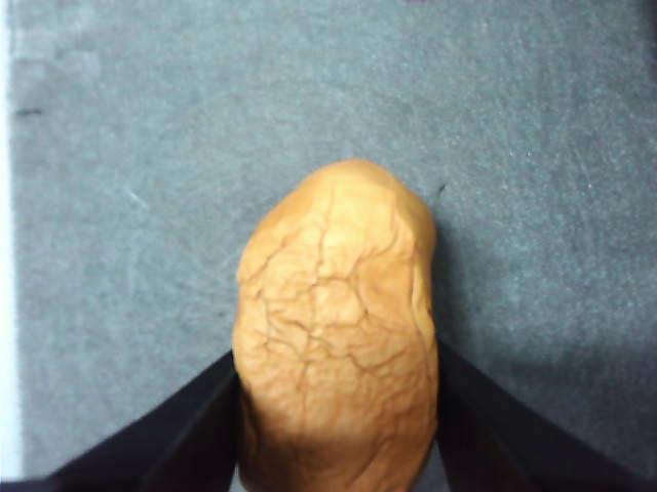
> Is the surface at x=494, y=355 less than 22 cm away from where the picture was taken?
Yep.
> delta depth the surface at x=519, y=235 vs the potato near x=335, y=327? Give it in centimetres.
5.5 cm.
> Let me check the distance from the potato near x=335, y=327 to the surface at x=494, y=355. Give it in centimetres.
7.2 cm.
